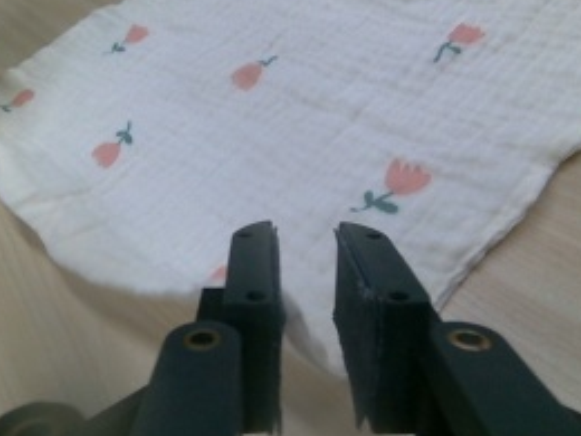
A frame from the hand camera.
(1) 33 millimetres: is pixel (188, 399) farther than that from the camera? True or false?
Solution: True
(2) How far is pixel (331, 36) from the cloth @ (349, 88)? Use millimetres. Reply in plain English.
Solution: The 3D distance between pixel (331, 36) and the cloth @ (349, 88) comes to 41 millimetres.
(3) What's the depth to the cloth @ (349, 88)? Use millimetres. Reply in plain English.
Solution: From the lens, the cloth @ (349, 88) is about 207 millimetres away.
